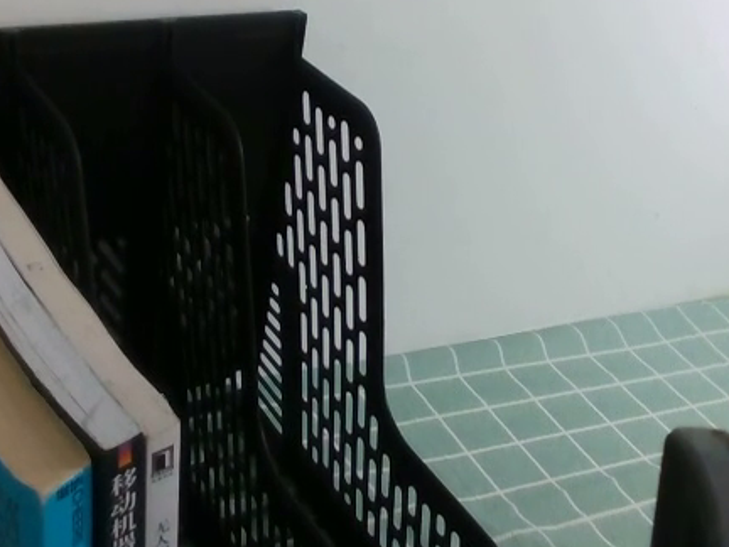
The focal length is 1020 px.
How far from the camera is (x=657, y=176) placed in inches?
33.54

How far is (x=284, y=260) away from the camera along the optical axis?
2.126 ft

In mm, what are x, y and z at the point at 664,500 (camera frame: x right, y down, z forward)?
(34, 26, 118)

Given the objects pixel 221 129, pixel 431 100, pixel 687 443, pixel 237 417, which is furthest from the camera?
pixel 431 100

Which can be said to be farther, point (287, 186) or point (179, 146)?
point (287, 186)

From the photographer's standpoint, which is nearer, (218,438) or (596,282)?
(218,438)

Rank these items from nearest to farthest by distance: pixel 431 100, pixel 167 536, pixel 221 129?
pixel 167 536, pixel 221 129, pixel 431 100

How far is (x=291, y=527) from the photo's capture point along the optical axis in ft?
1.79

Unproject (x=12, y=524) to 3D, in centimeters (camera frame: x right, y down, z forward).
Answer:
(-11.3, 8.0, 33.3)

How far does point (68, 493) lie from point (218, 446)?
0.893 feet

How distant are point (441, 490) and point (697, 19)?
41.5 cm

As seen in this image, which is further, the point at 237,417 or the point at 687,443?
the point at 237,417

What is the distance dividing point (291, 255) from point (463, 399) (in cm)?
23.6

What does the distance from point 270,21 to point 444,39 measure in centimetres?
13.2

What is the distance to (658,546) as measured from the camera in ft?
0.40

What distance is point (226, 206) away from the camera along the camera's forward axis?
52.9 cm

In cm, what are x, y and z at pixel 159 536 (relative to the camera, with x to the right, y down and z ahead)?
(-7.2, 9.2, 36.4)

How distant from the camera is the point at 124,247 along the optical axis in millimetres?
598

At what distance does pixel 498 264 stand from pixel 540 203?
0.06m

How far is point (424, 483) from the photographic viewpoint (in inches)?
22.65

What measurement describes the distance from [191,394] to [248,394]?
0.06 meters

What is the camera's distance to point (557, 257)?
85.3cm

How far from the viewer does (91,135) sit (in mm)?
544
